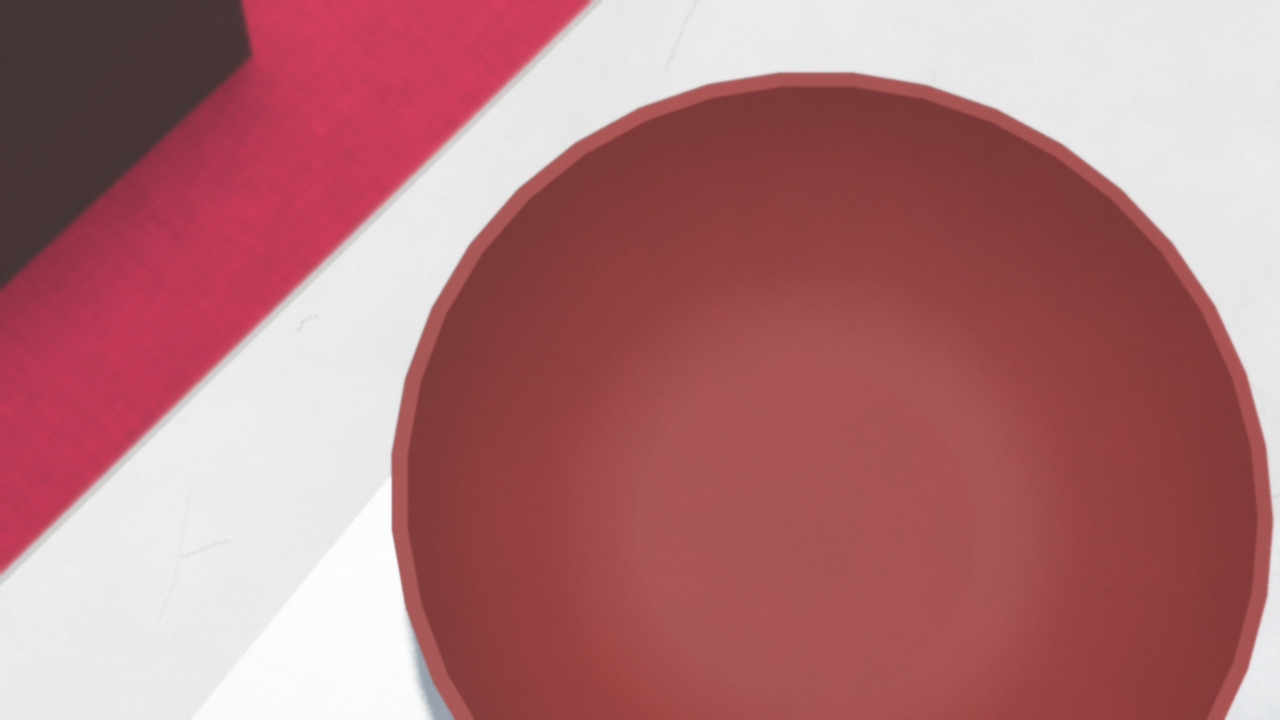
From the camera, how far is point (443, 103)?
1.30m

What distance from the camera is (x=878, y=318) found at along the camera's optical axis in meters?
0.49

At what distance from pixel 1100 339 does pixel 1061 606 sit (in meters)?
0.05

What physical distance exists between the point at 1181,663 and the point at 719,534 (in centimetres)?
9.3

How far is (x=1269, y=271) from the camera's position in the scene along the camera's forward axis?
0.51 m

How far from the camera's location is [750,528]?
483 millimetres

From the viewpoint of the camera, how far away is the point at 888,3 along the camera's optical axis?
0.52 m

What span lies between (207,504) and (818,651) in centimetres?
12.4

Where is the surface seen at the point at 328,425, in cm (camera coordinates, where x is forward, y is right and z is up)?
(48.6, -6.2, -1.3)

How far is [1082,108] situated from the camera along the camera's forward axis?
0.52 m

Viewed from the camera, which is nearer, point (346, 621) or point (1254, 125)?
point (346, 621)

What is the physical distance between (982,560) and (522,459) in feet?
0.31

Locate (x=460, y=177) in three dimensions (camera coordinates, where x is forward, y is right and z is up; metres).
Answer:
(0.501, -0.037, 0.038)

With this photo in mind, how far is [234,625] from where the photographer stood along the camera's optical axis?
0.47 metres

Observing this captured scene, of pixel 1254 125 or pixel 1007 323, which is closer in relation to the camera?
pixel 1007 323

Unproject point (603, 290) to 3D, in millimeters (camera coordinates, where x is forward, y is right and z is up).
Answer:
(479, -7, 14)

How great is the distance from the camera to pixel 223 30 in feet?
4.08

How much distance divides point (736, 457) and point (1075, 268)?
0.252 feet

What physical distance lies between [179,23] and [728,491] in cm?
76.9

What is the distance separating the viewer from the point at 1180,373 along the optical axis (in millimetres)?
467
